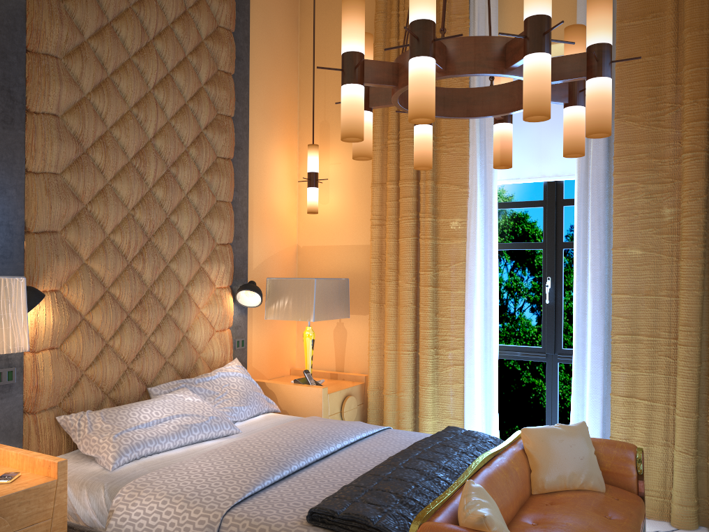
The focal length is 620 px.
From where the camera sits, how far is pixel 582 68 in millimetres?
2234

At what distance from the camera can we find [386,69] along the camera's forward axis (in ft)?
7.69

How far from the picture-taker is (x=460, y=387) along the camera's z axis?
14.0ft

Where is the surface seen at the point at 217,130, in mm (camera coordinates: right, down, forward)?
(-913, -904, 4141)

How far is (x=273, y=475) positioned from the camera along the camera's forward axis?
267cm

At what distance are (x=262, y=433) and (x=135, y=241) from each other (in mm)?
1308

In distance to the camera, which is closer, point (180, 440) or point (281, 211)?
point (180, 440)

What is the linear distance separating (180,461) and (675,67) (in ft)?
11.5

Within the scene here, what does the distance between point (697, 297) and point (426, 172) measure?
1.88 metres

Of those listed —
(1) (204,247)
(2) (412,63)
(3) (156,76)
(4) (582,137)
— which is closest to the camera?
(2) (412,63)

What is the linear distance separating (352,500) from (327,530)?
0.16 m

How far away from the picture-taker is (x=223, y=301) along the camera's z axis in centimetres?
417

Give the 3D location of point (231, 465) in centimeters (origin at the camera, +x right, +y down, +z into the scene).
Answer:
(-55, 89, 275)

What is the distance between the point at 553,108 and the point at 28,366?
143 inches

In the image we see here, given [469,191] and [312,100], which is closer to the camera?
[469,191]

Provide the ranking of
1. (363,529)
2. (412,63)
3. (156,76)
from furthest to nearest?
(156,76) → (363,529) → (412,63)

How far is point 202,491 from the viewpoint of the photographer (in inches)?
99.0

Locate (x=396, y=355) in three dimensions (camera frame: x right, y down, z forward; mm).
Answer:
(305, 643, 4456)

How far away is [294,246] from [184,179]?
1.39m

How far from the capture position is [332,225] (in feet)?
16.3

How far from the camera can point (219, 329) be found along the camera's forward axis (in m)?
4.18

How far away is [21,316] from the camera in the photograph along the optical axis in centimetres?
243

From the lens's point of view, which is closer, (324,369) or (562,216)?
(562,216)
